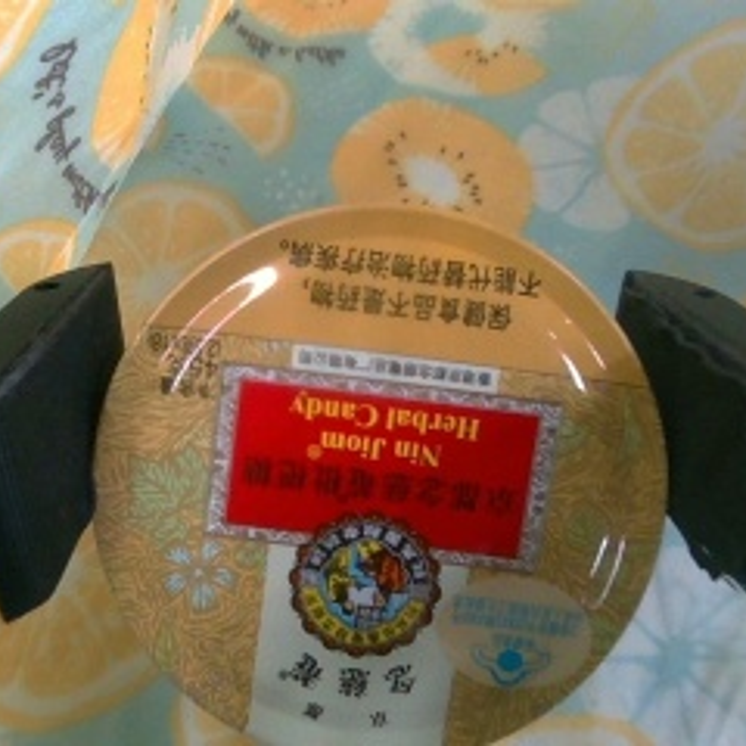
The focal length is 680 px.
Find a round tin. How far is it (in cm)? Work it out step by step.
Pixel: (380, 480)
Endpoints: (97, 475), (663, 475)
Span in pixels = 663 - 97 = 566 px
Real span: about 7.0 cm
Depth = focal length * real span / span in pixels = 680 * 7.0 / 566 = 8.4 cm
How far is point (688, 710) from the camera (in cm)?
12.5
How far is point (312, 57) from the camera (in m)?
0.175
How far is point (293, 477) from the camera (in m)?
0.083
